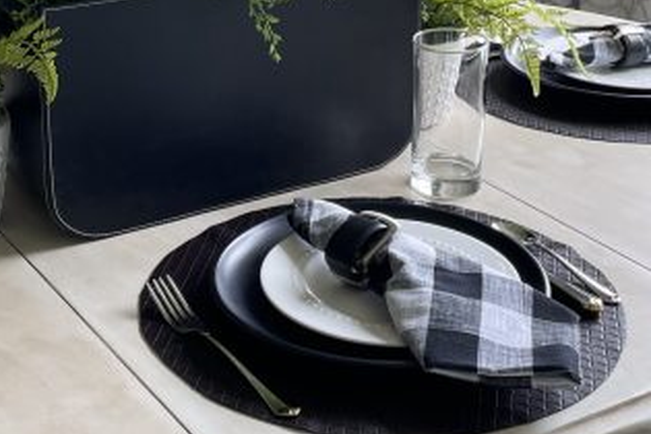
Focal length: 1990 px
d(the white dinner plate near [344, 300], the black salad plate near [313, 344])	7 cm
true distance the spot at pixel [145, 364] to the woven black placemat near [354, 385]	16 cm
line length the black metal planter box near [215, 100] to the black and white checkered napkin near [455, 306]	34 cm
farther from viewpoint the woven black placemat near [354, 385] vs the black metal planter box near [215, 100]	The black metal planter box
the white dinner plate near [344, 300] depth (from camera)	157 cm
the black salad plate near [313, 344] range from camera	151 cm
